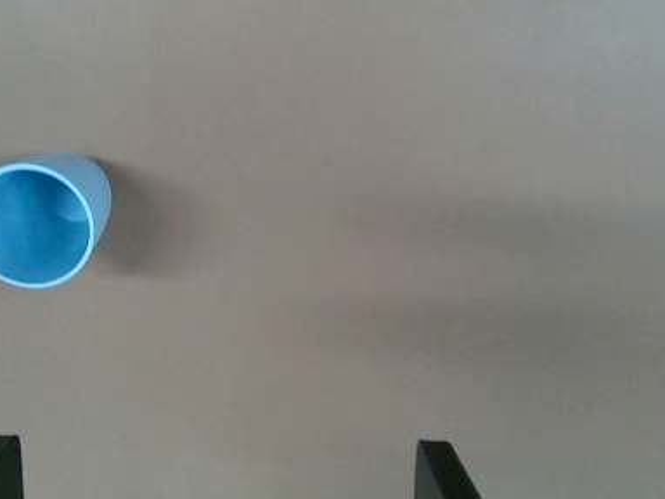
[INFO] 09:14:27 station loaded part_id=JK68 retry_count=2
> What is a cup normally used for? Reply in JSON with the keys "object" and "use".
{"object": "cup", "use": "holding drinks"}
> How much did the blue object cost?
The photo can't show that.
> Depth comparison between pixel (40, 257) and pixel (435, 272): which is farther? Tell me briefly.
Pixel (435, 272).
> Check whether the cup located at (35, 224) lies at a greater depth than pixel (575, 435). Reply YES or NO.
NO
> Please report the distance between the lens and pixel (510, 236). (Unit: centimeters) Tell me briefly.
Estimated at 52.5 cm.
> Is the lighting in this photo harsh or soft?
The lighting is soft, with blurry-edged shadows on the surface.
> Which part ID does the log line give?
JK68
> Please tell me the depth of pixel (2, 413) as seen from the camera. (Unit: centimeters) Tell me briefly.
About 53.2 cm.
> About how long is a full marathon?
A full marathon is about 42.2 kilometres long.
